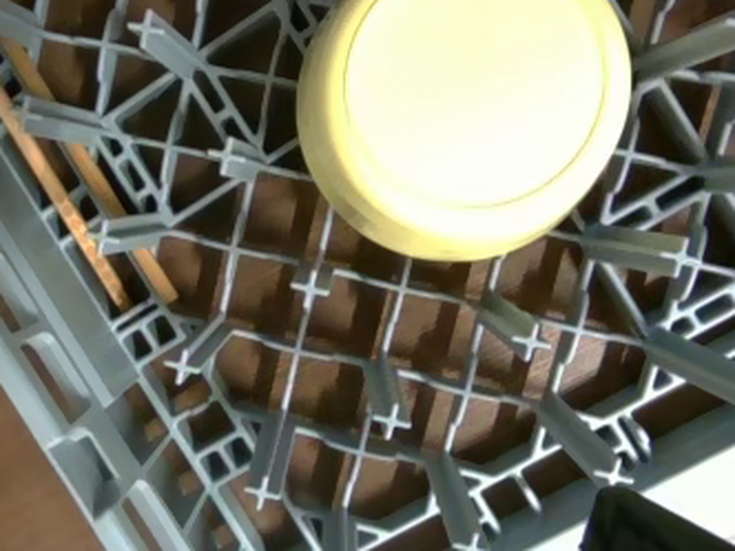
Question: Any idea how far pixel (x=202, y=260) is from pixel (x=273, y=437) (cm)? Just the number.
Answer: 9.0

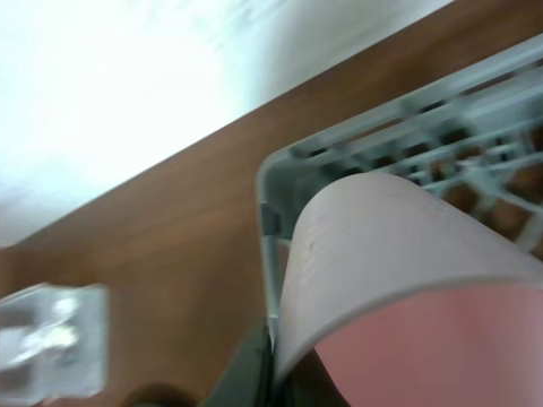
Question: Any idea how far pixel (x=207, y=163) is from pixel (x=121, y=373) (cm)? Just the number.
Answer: 37.5

